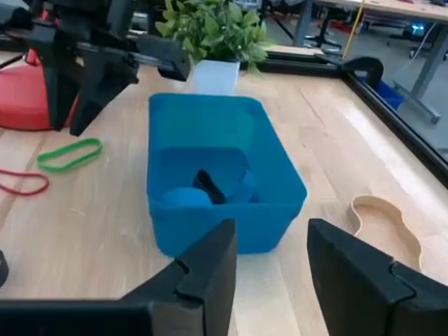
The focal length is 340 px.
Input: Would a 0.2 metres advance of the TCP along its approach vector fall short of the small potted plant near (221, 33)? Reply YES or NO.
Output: YES.
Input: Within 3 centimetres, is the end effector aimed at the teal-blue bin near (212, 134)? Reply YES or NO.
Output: NO.
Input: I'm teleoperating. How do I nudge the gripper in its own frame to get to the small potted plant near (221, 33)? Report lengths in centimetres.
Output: Left: 3.4 centimetres, up: 7.5 centimetres, forward: 37.8 centimetres.
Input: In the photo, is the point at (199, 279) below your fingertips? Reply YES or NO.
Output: YES.
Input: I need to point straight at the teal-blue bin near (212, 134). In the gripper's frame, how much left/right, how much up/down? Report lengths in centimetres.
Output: Left: 4.4 centimetres, down: 4.2 centimetres.
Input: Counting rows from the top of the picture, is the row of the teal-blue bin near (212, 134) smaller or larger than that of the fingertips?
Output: Smaller.
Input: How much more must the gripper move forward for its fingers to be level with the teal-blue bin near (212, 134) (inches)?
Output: 12.1 inches.
